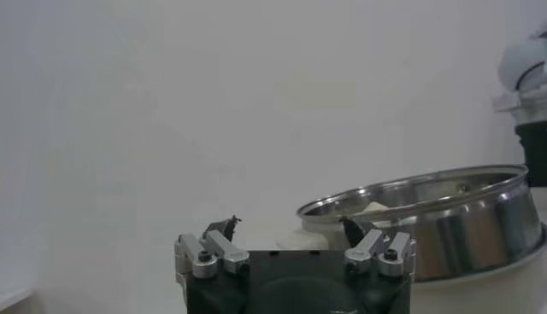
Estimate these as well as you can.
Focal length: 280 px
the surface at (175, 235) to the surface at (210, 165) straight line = 19 centimeters
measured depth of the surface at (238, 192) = 70 centimeters
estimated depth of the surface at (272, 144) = 71 centimeters
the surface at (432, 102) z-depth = 76 centimeters
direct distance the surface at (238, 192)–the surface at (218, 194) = 5 centimeters
